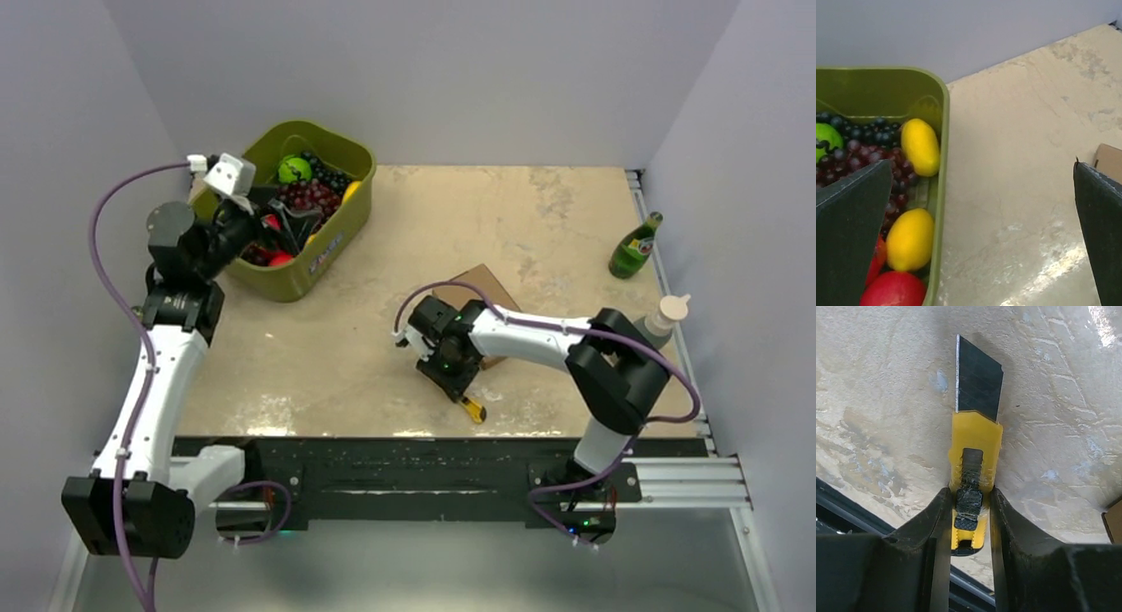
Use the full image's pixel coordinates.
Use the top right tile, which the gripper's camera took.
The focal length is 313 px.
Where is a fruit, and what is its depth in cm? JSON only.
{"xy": [921, 146], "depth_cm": 49.3}
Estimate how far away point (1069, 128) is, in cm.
64.5
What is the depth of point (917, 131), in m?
0.507
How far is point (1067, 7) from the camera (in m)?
0.797
